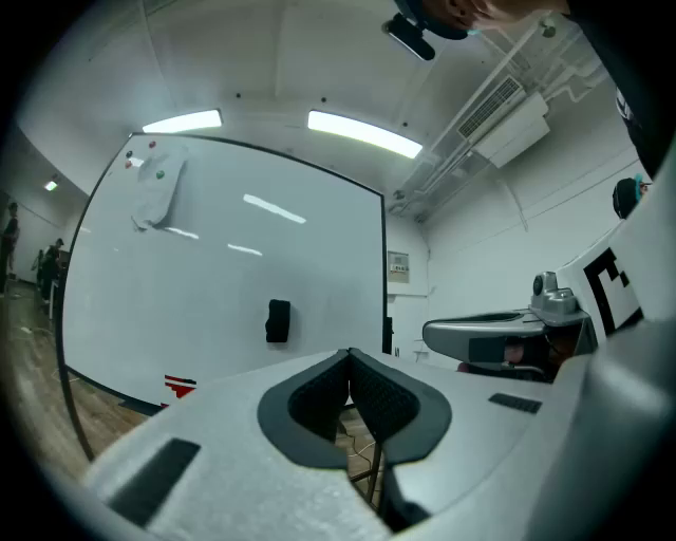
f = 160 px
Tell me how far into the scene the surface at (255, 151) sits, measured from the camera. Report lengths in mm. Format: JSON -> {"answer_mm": 478}
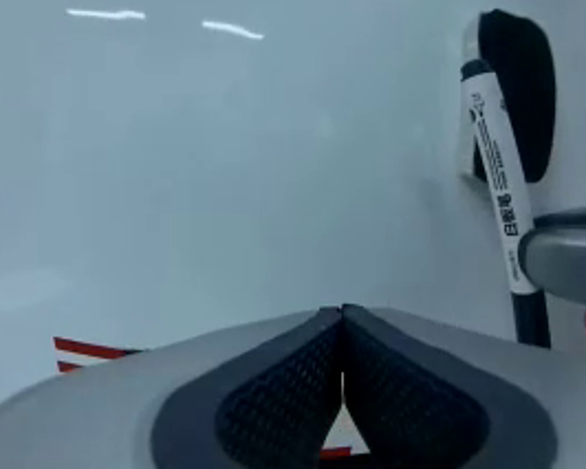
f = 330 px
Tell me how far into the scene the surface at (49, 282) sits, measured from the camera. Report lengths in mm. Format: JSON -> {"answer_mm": 218}
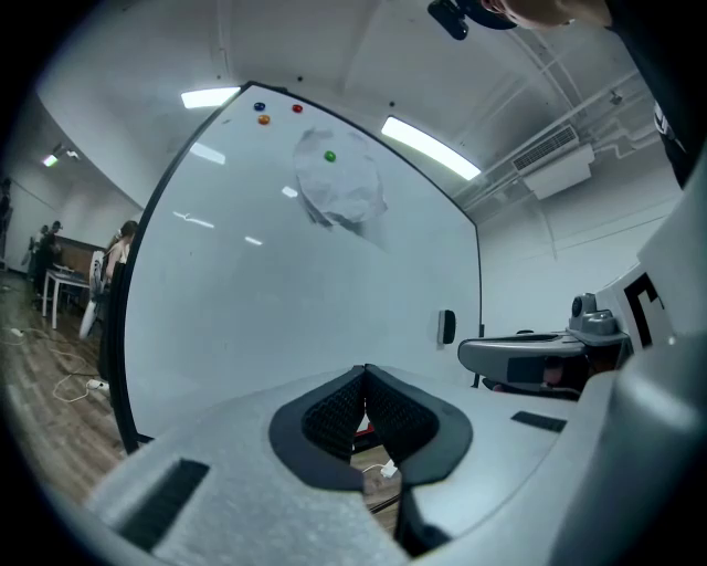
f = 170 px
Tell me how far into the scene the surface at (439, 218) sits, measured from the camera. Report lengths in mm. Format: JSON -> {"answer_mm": 616}
